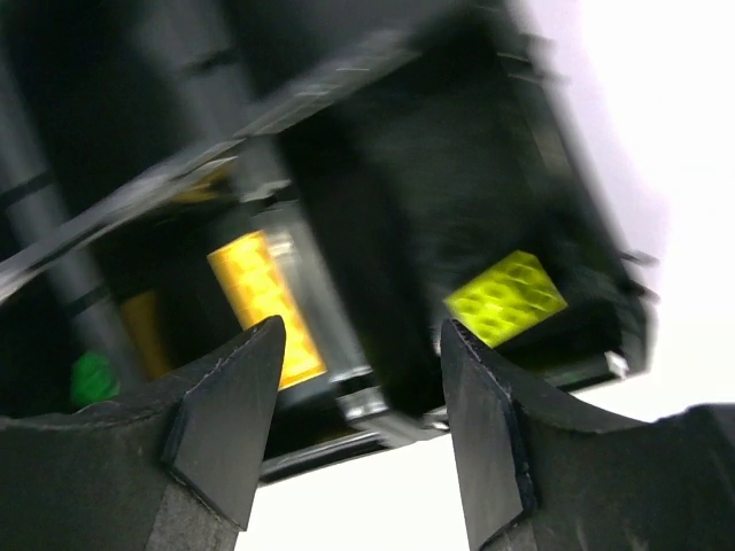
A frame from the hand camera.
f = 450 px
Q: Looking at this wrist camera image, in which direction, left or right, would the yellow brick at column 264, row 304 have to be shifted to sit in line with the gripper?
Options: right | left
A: right
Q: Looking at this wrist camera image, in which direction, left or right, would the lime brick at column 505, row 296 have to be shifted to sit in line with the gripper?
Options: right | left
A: left
